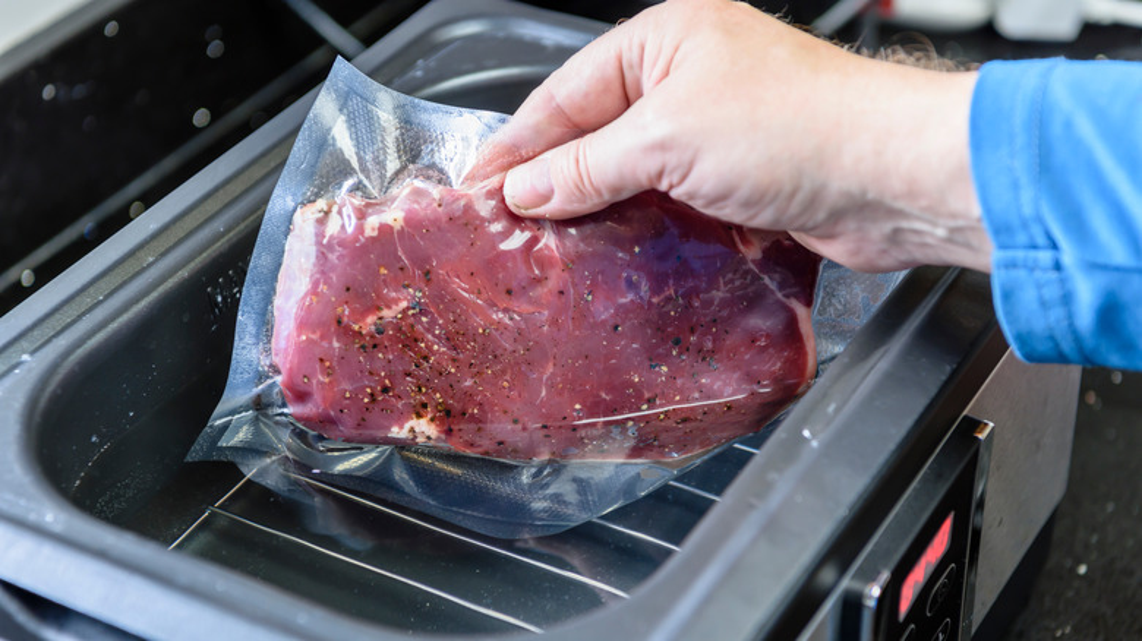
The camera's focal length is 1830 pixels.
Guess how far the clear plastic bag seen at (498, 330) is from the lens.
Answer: 61.3 centimeters
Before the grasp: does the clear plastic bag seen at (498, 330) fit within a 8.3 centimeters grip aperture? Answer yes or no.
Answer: no
